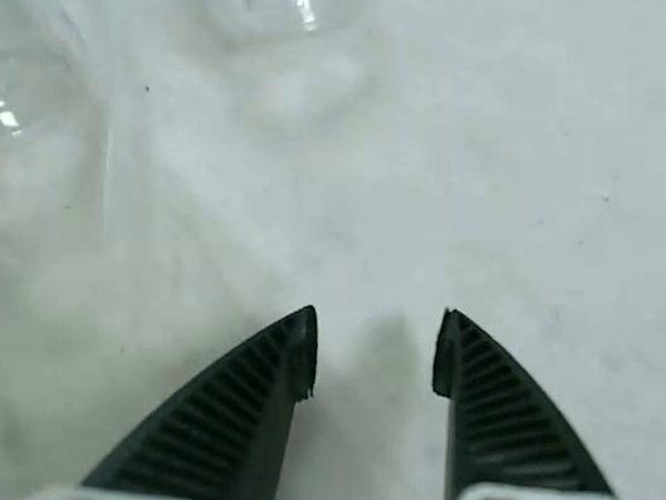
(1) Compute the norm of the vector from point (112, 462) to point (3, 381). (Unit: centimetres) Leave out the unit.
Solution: 8.3
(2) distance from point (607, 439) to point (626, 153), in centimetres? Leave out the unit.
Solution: 7.9
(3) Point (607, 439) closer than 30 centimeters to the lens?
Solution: Yep.
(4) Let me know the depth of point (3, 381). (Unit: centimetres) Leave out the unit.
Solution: 15.1
